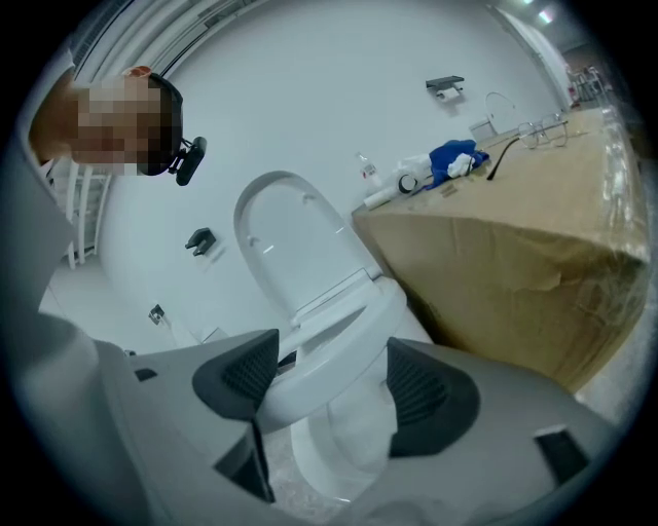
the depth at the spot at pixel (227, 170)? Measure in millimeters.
Depth: 678 mm.
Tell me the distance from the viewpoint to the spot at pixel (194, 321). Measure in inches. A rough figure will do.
Estimated at 39 in.
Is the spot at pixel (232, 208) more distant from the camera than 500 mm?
Yes
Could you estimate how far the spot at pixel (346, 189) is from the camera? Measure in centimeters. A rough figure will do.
About 71 cm from the camera.
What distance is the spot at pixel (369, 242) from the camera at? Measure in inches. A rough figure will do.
The depth is 22 in.
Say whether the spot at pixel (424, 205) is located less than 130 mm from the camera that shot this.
No
